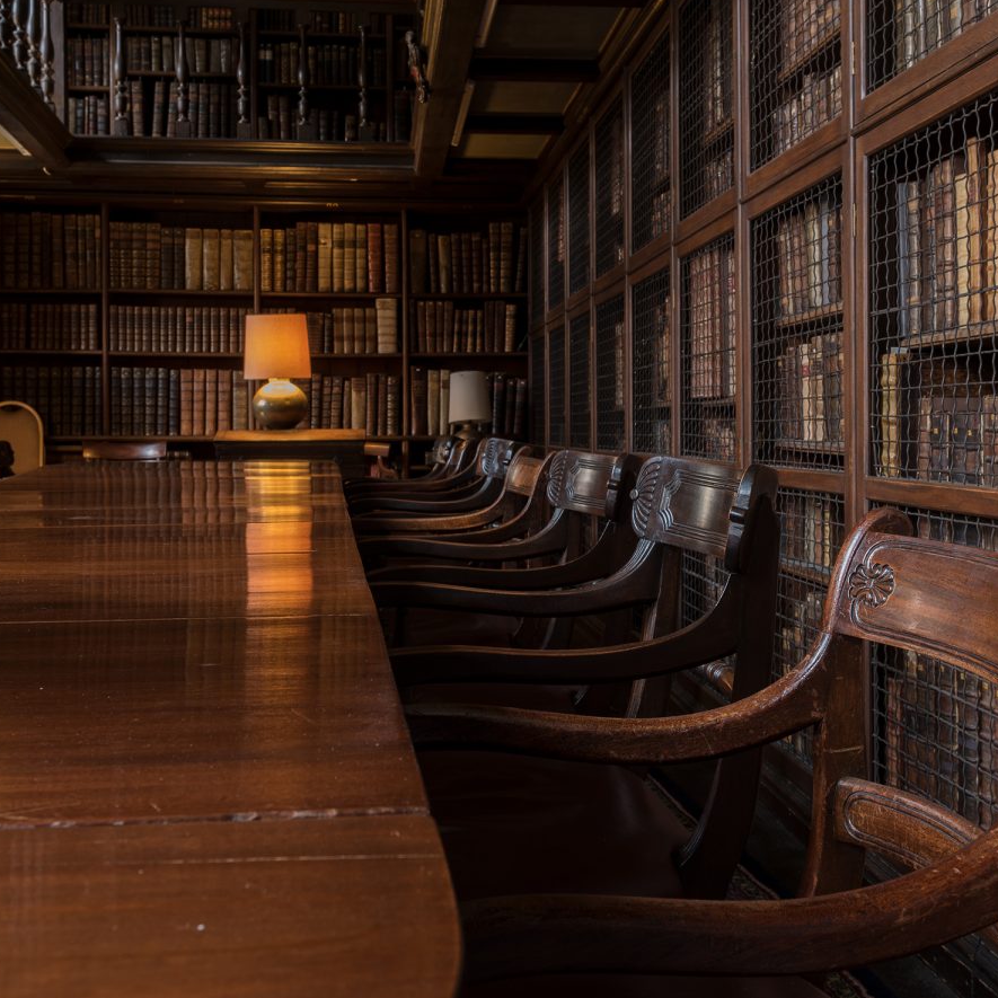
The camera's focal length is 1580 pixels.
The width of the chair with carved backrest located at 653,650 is 0.51 metres.
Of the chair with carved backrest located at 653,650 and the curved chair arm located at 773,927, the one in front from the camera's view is the curved chair arm.
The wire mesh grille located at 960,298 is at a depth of 2.70 metres.
